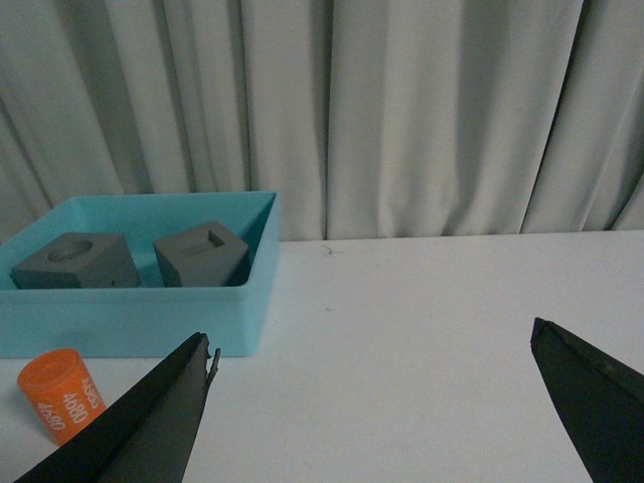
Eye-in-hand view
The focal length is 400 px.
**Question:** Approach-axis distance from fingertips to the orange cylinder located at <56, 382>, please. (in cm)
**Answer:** 14.9 cm forward.

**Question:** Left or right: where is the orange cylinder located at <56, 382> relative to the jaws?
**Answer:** Should be left.

